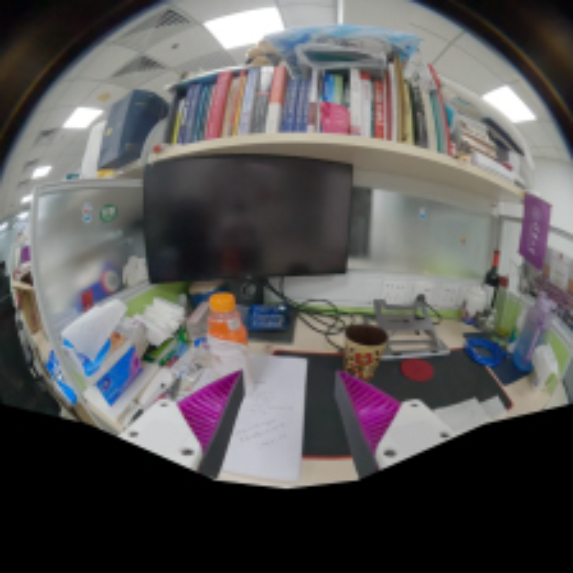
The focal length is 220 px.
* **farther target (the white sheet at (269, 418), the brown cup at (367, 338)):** the brown cup
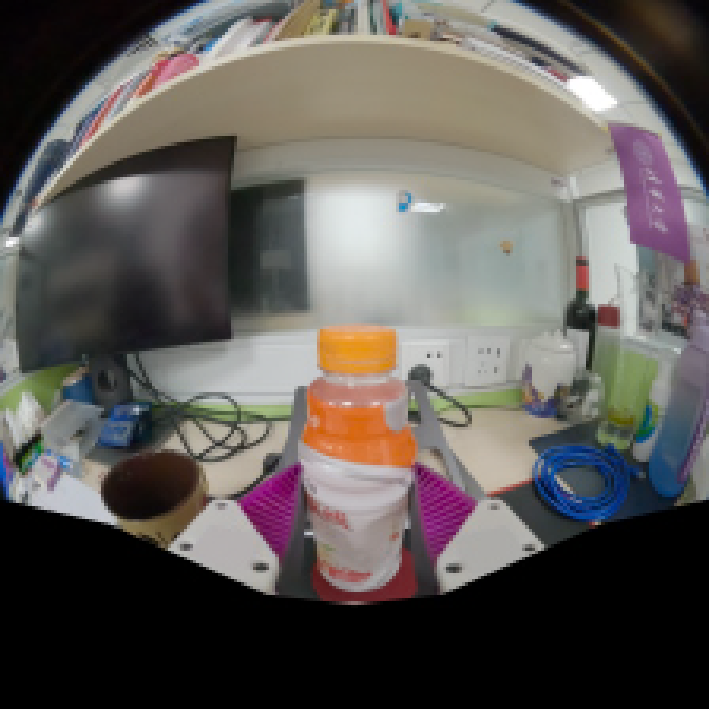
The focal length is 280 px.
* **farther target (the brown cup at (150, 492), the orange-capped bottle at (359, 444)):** the brown cup
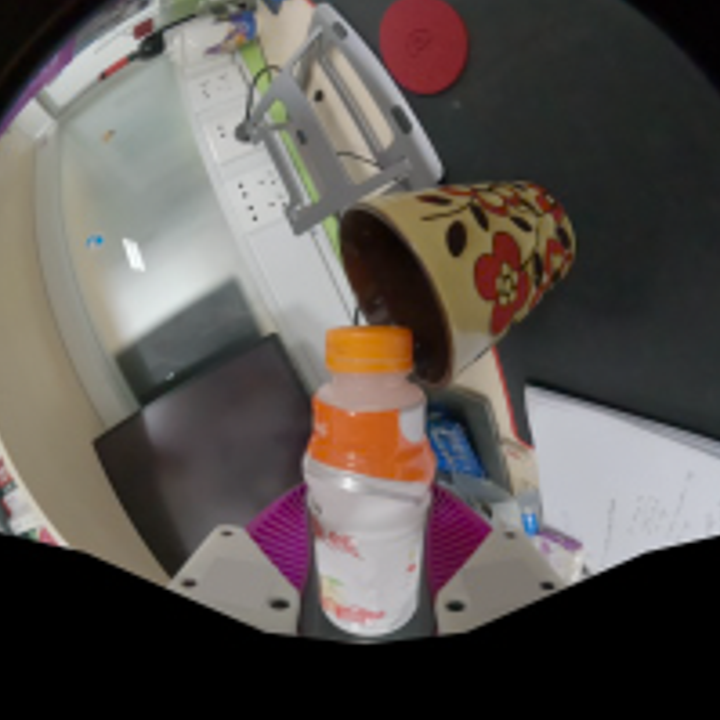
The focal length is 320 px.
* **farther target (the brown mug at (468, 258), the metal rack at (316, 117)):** the metal rack
